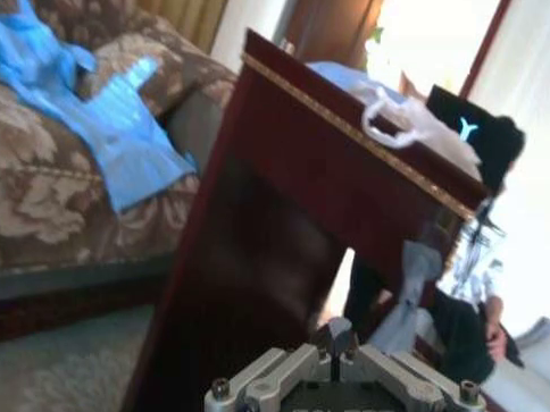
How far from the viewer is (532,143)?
256.4 cm

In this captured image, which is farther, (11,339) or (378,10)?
(378,10)

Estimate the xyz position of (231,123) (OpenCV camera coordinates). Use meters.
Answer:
(-0.082, -0.120, 0.727)

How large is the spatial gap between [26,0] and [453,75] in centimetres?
281.0

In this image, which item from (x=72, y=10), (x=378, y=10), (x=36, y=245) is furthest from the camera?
(x=378, y=10)

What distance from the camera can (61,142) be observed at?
0.88 metres

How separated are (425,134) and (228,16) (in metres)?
2.56

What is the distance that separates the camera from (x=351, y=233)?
61.0 cm

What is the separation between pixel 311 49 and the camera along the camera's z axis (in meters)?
2.66

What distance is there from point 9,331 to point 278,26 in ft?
6.84

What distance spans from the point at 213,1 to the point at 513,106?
2529 mm

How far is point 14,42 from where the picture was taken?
3.468ft

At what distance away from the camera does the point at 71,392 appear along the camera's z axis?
3.290 feet

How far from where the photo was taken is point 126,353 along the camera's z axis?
47.83 inches

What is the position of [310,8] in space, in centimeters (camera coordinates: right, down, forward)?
(25.0, -101.0, 252.7)

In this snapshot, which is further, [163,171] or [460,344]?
[460,344]

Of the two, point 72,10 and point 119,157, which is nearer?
point 119,157

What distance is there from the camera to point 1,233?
29.88 inches

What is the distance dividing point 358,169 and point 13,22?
105.2cm

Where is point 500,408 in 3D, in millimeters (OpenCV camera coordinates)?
(1243, 837, 1896)

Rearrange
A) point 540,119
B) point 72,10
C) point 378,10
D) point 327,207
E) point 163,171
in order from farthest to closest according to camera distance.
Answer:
point 378,10 → point 540,119 → point 72,10 → point 163,171 → point 327,207

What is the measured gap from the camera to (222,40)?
9.592 ft

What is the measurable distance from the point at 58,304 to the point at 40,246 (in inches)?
10.00
